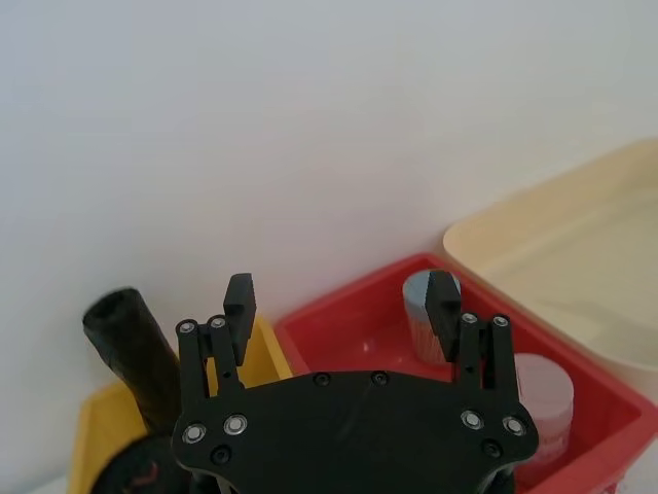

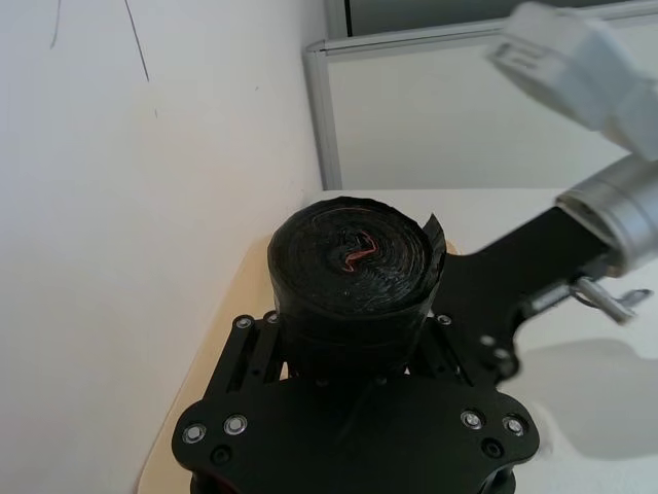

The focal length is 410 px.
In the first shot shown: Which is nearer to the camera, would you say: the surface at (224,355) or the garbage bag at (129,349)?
surface at (224,355)
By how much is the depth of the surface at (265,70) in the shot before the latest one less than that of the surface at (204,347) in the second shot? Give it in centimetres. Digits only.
10.3
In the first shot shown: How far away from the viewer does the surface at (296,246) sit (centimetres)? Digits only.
37.7
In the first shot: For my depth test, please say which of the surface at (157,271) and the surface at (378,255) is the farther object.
surface at (378,255)
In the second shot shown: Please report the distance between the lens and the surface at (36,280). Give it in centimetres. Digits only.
22.0
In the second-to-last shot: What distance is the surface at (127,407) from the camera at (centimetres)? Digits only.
35.6
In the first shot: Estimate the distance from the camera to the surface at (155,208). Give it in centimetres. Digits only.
31.2
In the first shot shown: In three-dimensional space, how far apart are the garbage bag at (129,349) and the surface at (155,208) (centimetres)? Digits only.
10.7
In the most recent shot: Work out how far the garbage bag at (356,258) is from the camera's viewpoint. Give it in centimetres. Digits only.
10.8
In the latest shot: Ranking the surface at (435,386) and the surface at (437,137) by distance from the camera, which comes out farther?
surface at (437,137)
